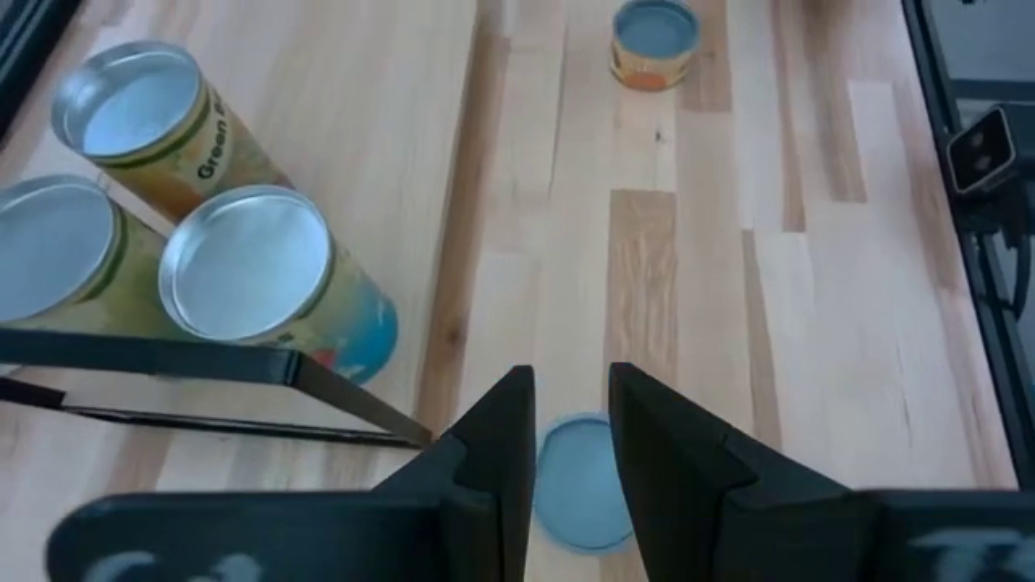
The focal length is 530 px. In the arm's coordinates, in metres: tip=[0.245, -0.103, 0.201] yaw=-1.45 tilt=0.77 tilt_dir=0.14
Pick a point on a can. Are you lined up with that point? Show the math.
Can: at (578, 484)
Where the gripper would land if it went straight down: (550, 469)
Error right in the picture ~ 0.013 m
Error up in the picture ~ -0.007 m
Picture right, in the arm's axes = (cos(yaw), sin(yaw)) = (cos(-1.45), sin(-1.45)) = (0.121, -0.993)
Picture up, in the arm's axes = (-sin(yaw), cos(yaw)) = (0.993, 0.121)
Move = error right * picture right + error up * picture up = 0.013 * (0.121, -0.993) + (-0.007) * (0.993, 0.121) = (-0.005, -0.014) m
Target = tip + move = (0.245, -0.103) + (-0.005, -0.014) = (0.240, -0.117) m
Length of the move = sqrt((-0.005)**2 + (-0.014)**2) = 0.015 m
Lined up (within 0.02 m)? 0.015 < 0.02, so yes
